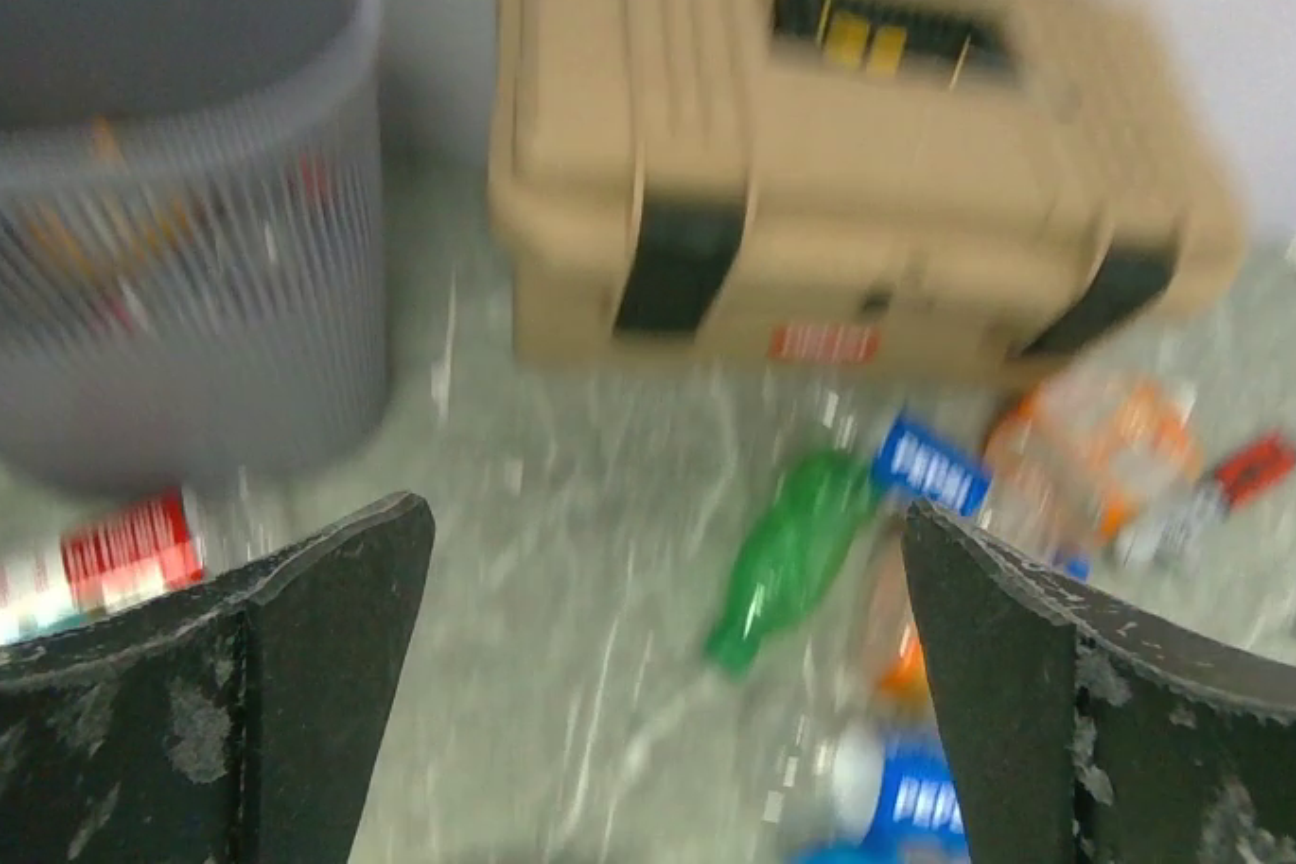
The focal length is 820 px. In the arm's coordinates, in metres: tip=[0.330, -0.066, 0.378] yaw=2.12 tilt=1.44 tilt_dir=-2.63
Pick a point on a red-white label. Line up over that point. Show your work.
Red-white label: at (842, 345)
Where the gripper would land: (518, 771)
Offset right in the image ≈ 0.178 m
Offset up in the image ≈ 0.263 m
Image right, in the arm's axes = (cos(yaw), sin(yaw)) = (cos(2.12), sin(2.12)) = (-0.522, 0.853)
Image up, in the arm's axes = (-sin(yaw), cos(yaw)) = (-0.853, -0.522)
Move = offset right * image right + offset up * image up = 0.178 * (-0.522, 0.853) + 0.263 * (-0.853, -0.522) = (-0.317, 0.015) m
New position = tip + move = (0.330, -0.066) + (-0.317, 0.015) = (0.013, -0.051) m
Distance to move = sqrt((-0.317)^2 + 0.015^2) = 0.317 m
Lined up already (within 0.02 m)? 0.317 >= 0.02, so no
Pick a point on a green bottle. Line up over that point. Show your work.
Green bottle: at (803, 534)
Where the gripper would land: (518, 771)
Offset right in the image ≈ 0.150 m
Offset up in the image ≈ 0.131 m
Image right, in the arm's axes = (cos(yaw), sin(yaw)) = (cos(2.12), sin(2.12)) = (-0.522, 0.853)
Image up, in the arm's axes = (-sin(yaw), cos(yaw)) = (-0.853, -0.522)
Move = offset right * image right + offset up * image up = 0.150 * (-0.522, 0.853) + 0.131 * (-0.853, -0.522) = (-0.190, 0.060) m
New position = tip + move = (0.330, -0.066) + (-0.190, 0.060) = (0.140, -0.006) m
Distance to move = sqrt((-0.190)^2 + 0.060^2) = 0.199 m
Lined up already (within 0.02 m)? 0.199 >= 0.02, so no
